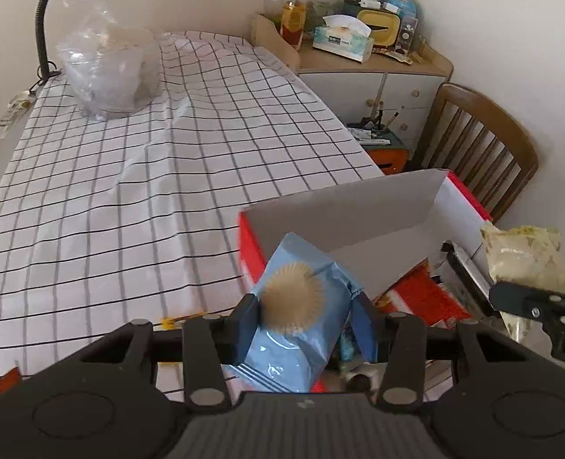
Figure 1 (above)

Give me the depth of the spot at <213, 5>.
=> 83 centimetres
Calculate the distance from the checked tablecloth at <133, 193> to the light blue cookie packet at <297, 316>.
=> 39 centimetres
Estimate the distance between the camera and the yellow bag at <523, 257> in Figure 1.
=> 16 centimetres
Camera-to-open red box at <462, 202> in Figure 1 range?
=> 38 centimetres
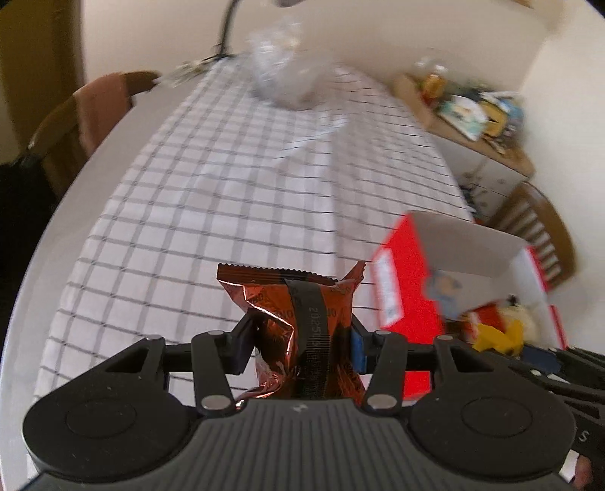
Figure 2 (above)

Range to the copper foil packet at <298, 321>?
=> 12 centimetres
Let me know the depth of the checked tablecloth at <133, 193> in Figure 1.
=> 45 centimetres
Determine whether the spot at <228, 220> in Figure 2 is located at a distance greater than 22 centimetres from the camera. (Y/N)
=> Y
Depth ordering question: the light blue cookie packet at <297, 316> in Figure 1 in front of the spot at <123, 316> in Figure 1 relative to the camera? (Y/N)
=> Y
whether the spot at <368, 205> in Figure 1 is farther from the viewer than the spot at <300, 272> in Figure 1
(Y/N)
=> Y
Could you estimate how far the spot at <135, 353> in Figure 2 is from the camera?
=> 8 centimetres
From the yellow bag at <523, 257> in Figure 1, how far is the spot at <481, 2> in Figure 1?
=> 106 centimetres
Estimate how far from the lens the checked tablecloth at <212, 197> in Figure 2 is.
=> 41 centimetres
